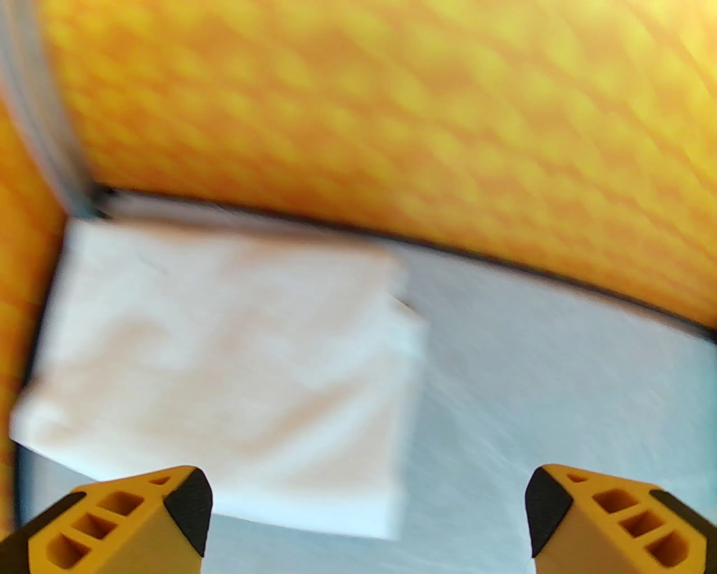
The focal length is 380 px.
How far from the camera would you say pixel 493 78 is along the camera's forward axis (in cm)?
19.5

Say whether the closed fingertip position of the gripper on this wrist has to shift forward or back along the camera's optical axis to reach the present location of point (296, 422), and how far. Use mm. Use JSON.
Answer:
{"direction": "forward", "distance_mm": 156}

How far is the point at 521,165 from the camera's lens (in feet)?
0.854

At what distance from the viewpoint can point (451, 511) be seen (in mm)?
271

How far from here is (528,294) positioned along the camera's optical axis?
0.366 m

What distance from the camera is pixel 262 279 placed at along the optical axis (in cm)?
28.5

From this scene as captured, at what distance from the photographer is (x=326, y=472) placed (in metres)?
0.236

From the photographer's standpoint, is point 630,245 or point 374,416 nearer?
point 374,416

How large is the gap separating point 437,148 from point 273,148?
0.420 ft

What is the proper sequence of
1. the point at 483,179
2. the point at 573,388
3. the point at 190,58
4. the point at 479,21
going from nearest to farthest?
1. the point at 479,21
2. the point at 190,58
3. the point at 483,179
4. the point at 573,388

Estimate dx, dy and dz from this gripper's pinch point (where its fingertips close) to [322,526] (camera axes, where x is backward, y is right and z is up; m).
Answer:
(-0.136, -0.021, -0.116)

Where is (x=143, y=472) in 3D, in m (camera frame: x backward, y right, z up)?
(-0.203, -0.149, -0.120)

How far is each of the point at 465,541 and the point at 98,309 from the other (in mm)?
370

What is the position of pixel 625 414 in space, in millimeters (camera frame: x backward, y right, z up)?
(-343, 319, -139)

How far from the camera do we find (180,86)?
215mm

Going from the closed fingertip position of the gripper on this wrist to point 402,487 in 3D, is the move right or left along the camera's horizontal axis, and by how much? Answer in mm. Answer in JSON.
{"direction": "right", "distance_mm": 40}

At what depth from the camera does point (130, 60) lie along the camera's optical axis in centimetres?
18.5

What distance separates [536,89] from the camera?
0.636 feet

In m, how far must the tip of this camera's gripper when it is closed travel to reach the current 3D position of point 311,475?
0.161

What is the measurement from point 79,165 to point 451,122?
0.343 metres

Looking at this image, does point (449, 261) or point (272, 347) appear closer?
point (272, 347)

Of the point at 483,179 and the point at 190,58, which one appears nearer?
the point at 190,58

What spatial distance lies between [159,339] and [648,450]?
1.821 feet

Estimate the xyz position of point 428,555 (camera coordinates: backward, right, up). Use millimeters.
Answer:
(-252, 57, -215)

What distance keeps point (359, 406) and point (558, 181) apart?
240 mm

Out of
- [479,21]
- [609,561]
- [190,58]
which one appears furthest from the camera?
[190,58]

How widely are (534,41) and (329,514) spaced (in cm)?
33.6
